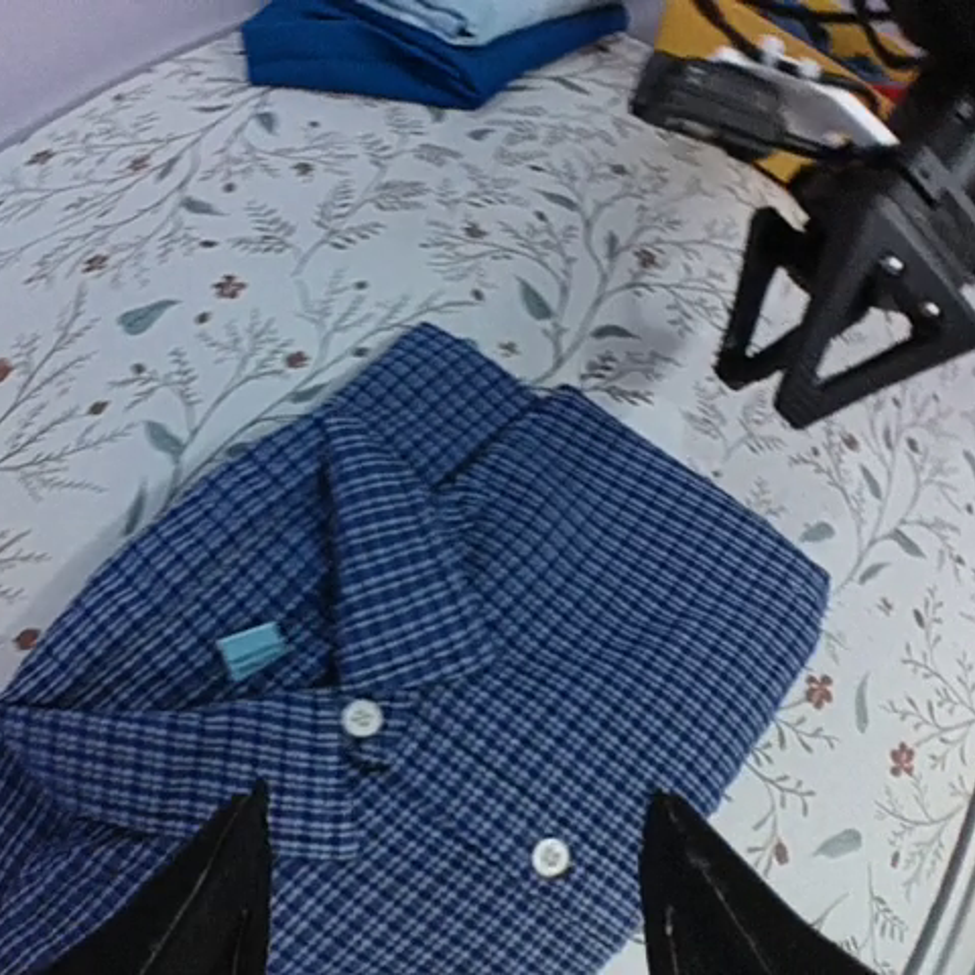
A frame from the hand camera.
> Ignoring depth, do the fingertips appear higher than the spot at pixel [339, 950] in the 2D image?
yes
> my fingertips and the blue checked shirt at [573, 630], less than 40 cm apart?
yes
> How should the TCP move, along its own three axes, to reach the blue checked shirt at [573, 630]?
right: 4.3 cm, down: 7.0 cm, forward: 13.8 cm
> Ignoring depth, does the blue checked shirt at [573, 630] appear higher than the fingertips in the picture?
yes
